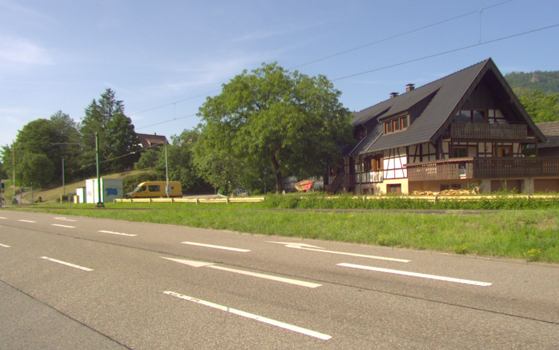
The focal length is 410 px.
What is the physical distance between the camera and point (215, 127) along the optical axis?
37.3m

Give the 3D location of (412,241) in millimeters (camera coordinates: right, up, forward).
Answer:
(3169, -1526, 9606)

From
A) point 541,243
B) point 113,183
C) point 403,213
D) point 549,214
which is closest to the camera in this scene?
point 541,243

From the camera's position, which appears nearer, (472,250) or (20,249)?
(472,250)

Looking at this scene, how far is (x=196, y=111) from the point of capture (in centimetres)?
3911

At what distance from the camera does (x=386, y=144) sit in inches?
1234

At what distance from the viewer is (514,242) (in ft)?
27.0

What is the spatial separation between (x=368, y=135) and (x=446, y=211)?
86.1ft

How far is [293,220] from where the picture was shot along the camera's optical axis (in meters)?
13.0

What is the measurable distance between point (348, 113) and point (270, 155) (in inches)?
336

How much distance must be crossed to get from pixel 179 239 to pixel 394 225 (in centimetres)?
573

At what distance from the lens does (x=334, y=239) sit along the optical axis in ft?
34.1

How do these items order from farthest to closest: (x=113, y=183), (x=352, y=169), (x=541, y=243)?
(x=113, y=183)
(x=352, y=169)
(x=541, y=243)

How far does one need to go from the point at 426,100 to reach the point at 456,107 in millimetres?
4436

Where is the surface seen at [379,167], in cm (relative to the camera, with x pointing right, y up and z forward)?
(830, 63, 3379)

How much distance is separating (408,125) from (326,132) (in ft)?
23.4

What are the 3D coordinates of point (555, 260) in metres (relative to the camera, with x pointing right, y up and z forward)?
(5.05, -1.51, 7.26)

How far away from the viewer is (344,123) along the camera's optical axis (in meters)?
35.5

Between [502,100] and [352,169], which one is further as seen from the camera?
[352,169]

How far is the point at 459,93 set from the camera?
90.3 ft

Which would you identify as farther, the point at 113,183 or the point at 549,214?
the point at 113,183

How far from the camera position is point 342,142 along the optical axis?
1637 inches

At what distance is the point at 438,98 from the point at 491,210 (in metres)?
21.3
